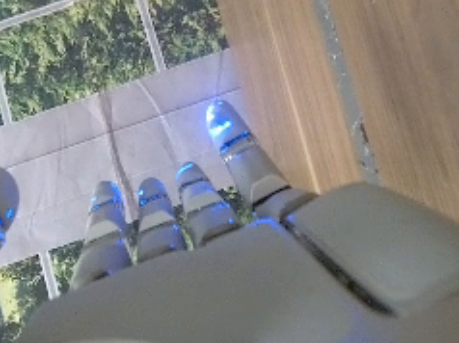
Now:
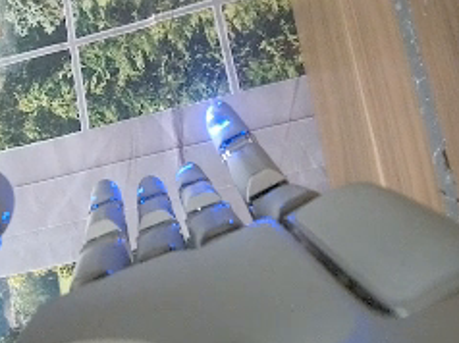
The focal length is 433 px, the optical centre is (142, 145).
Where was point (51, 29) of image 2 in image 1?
out of view
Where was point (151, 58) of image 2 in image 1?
[72, 41]
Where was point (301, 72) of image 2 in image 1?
[225, 45]
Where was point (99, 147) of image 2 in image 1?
[25, 140]
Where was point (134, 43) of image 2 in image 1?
[52, 26]
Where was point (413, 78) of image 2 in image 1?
[330, 53]
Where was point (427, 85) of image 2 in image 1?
[343, 60]
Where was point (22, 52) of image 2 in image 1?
out of view
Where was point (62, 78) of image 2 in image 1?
out of view
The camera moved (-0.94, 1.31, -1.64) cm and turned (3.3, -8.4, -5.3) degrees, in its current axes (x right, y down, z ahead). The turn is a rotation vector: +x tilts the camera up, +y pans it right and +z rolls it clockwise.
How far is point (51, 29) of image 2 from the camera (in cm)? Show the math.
Match in image 1: out of view, so can't triangulate
Depth by eye: about 58.3 cm
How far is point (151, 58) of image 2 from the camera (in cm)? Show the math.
Match in image 1: (72, 41)
Lens distortion: small, but non-square pixels can throw off triangulation
Depth by eye: about 55.2 cm
